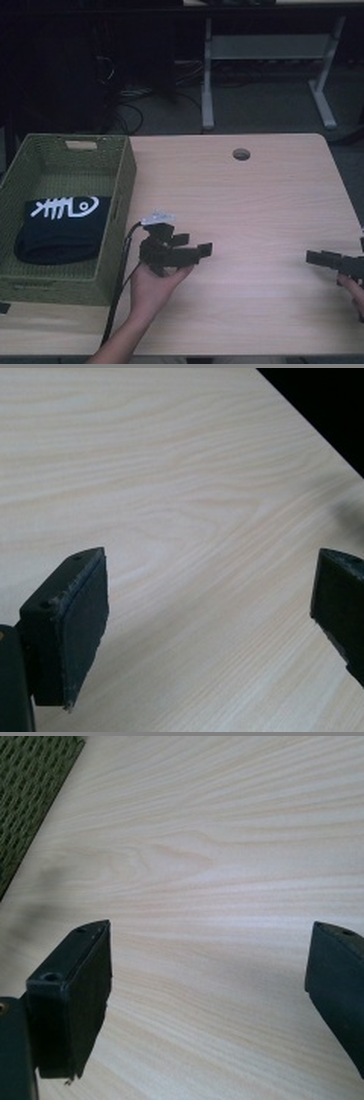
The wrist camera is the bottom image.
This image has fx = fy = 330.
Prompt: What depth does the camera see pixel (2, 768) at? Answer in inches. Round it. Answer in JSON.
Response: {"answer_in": 16}

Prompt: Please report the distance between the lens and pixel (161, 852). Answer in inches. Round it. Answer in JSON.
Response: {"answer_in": 9}

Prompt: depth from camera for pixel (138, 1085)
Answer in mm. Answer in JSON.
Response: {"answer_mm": 167}

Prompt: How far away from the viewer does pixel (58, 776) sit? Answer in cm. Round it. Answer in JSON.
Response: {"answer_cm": 46}

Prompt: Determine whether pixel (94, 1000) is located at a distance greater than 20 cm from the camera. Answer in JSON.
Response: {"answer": false}

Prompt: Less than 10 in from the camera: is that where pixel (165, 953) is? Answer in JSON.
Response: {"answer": true}

